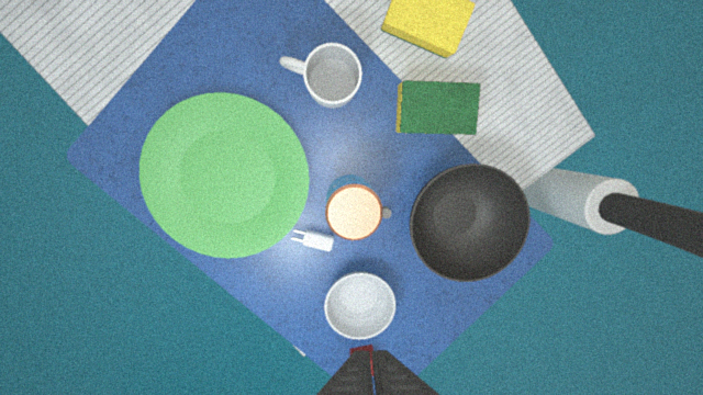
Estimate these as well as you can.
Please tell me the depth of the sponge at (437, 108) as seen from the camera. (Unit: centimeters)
50.4

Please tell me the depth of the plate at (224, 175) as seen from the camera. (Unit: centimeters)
53.9

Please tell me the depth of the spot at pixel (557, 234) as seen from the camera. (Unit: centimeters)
147.9

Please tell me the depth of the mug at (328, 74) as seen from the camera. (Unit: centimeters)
52.1

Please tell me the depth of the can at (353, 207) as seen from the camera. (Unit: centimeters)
45.1

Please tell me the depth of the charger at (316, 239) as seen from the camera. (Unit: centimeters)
54.7

